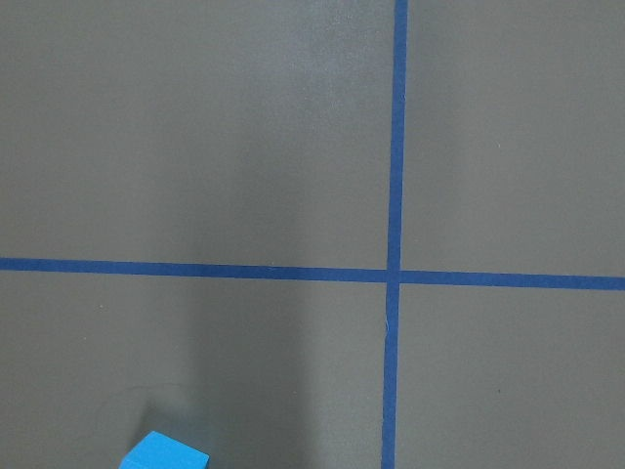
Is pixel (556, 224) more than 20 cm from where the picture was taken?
yep

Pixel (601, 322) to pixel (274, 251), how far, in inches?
About 10.0 in, straight-line.

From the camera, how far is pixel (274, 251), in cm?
It's 35.4 cm away.

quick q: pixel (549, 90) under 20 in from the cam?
yep

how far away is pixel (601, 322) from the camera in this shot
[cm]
The depth is 34.0 cm.

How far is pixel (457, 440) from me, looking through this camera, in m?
Approximately 0.343 m.

